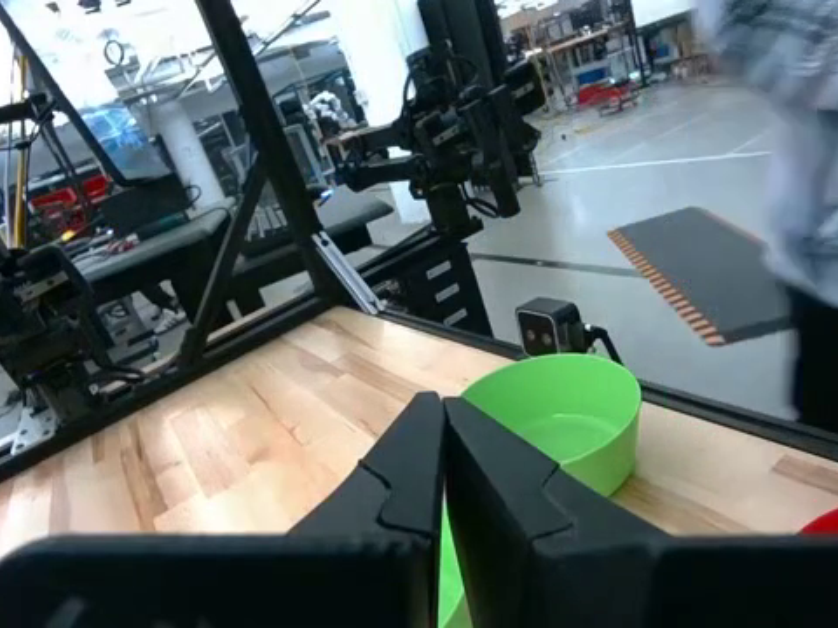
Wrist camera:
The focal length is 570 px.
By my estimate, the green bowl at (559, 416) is 37cm from the camera.
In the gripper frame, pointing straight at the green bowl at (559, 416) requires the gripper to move down.
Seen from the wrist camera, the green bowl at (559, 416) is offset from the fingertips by 10cm to the right.
